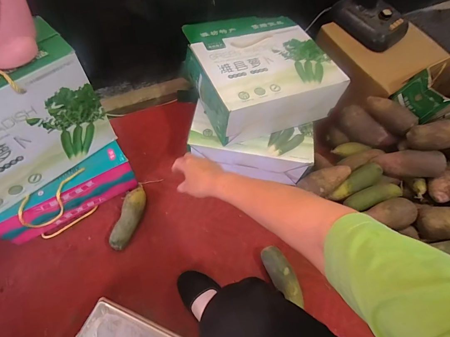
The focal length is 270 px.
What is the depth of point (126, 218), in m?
0.712
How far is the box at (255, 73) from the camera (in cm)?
77.7
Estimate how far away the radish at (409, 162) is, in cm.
75.7
